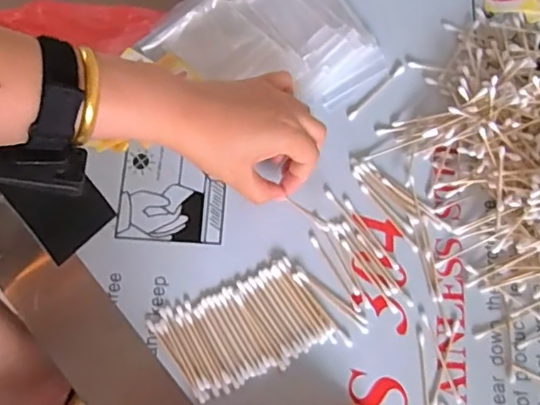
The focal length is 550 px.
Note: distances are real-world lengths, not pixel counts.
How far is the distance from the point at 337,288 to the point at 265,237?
0.239 feet

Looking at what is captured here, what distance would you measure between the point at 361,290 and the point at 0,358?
0.338m

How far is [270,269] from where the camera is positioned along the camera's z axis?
455 mm

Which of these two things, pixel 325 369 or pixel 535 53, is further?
pixel 535 53

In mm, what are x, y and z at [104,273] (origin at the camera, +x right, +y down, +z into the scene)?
(-136, 58, 460)

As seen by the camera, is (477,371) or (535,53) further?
(535,53)

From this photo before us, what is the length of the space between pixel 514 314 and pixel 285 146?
0.231 meters

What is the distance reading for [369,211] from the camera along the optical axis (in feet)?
1.546

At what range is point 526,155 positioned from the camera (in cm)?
45.5

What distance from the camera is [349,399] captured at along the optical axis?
42.9 centimetres

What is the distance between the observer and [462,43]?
513mm

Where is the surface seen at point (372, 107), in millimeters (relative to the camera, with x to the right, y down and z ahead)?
(93, -86, 498)

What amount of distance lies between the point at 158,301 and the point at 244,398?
0.335 feet

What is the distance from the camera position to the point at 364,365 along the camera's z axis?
1.445 ft

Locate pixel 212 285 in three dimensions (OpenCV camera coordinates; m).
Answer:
(-0.047, 0.068, 0.454)

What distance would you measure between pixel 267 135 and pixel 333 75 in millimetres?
129

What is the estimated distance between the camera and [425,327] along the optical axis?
17.56 inches

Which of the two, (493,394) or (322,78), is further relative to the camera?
(322,78)

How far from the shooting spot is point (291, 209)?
466 millimetres

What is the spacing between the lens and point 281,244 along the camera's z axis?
0.461 m

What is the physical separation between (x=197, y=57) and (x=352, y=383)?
305 mm
